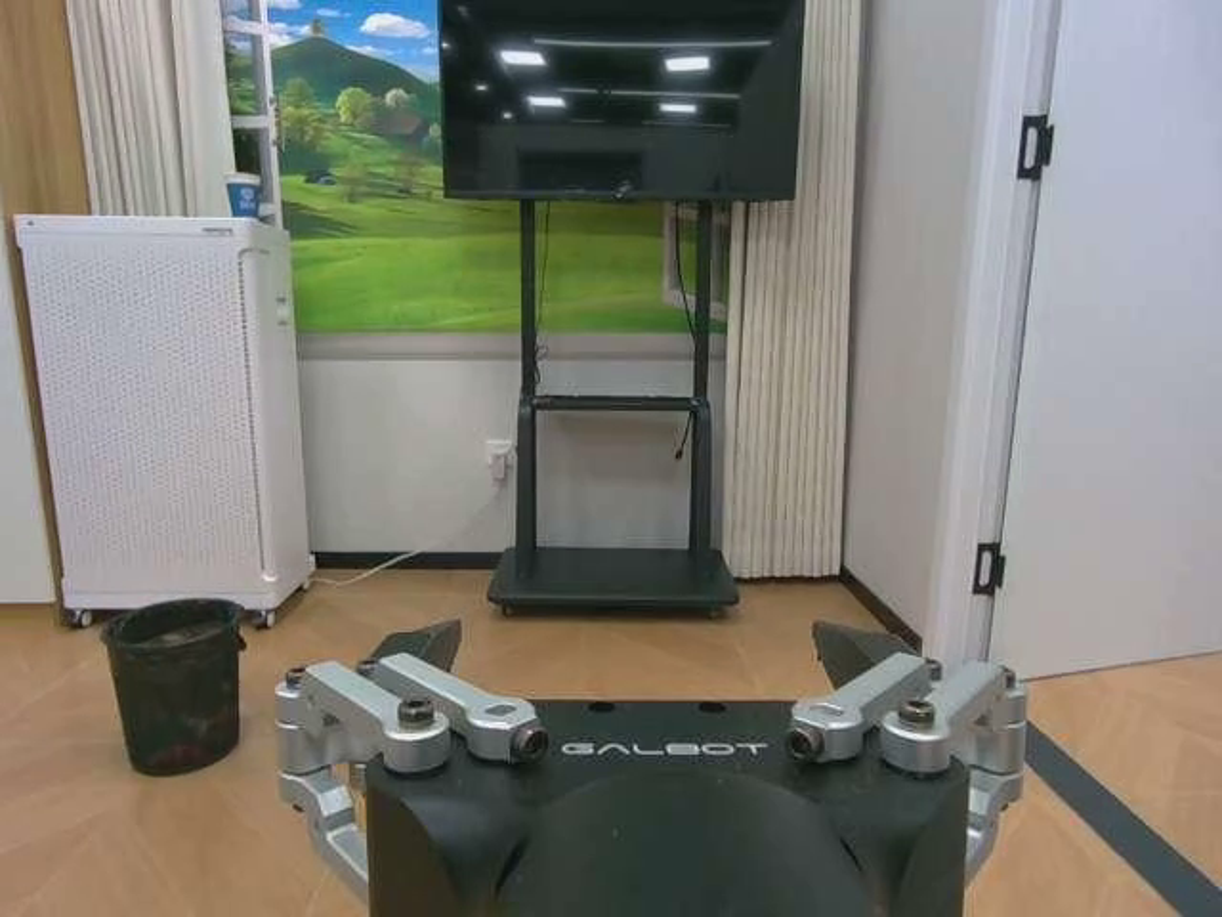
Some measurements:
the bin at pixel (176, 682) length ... 0.32 meters
